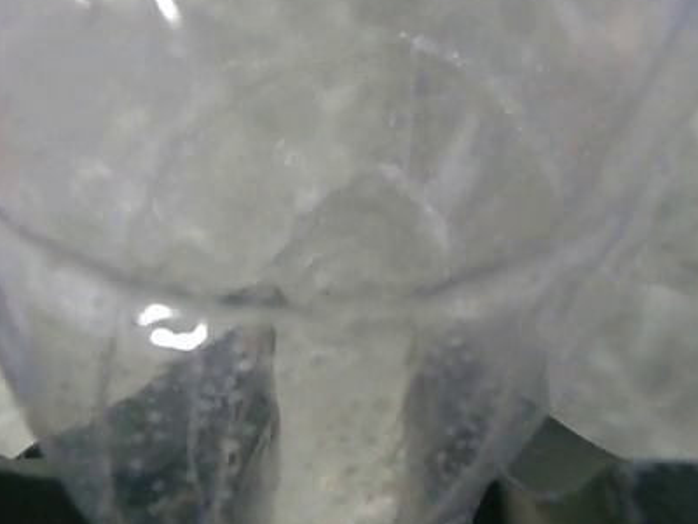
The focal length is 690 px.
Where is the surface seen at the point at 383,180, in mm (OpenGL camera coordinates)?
(14, 32, -272)

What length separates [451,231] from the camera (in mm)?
260

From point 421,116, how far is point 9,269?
19.5cm

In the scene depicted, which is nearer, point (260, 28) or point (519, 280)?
point (519, 280)

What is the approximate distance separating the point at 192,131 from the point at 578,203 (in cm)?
16.7

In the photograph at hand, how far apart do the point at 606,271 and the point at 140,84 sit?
219mm

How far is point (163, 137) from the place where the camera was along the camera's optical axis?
0.306m

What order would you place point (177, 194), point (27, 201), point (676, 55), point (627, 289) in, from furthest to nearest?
point (27, 201)
point (177, 194)
point (676, 55)
point (627, 289)

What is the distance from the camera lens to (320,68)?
0.962 feet

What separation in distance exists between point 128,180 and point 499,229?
0.539ft

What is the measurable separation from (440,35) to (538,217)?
0.294 ft

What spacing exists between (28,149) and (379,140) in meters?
0.168

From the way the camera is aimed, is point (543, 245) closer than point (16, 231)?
Yes

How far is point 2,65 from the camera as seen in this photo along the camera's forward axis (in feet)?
1.104

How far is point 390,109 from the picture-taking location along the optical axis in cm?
28.0

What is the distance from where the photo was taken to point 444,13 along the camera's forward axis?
28.5 centimetres

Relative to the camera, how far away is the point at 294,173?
0.932ft

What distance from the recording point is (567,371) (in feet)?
0.784

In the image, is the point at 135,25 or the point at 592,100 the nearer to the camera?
the point at 592,100

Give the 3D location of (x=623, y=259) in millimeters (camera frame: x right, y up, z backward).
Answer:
(101, 1, -246)

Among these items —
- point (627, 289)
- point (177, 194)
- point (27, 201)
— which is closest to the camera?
point (627, 289)

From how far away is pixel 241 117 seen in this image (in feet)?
0.977

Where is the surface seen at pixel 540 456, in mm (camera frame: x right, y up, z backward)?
(22, -22, -78)
